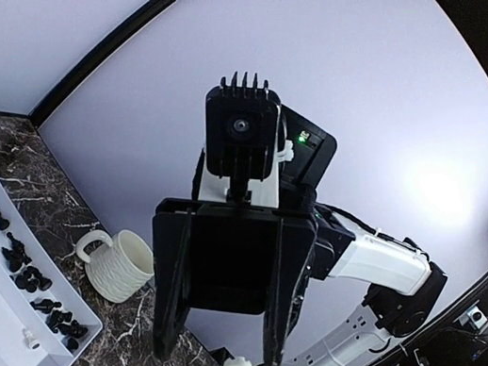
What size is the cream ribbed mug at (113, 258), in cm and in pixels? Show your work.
True size: about 11.9 cm
Opposite edges: (91, 231), (139, 288)
Apparent size = sqrt((139 - 91)^2 + (288 - 231)^2) = 75 px
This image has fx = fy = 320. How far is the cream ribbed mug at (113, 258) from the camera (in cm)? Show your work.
Distance = focal length * true size / apparent size = 320 * 11.9 / 75 = 50.8 cm
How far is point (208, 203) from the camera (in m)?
0.20
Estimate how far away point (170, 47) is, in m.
0.63
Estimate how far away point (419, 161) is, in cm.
62.8
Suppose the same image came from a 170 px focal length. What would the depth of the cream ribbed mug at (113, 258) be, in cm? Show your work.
Distance = focal length * true size / apparent size = 170 * 11.9 / 75 = 27.0 cm
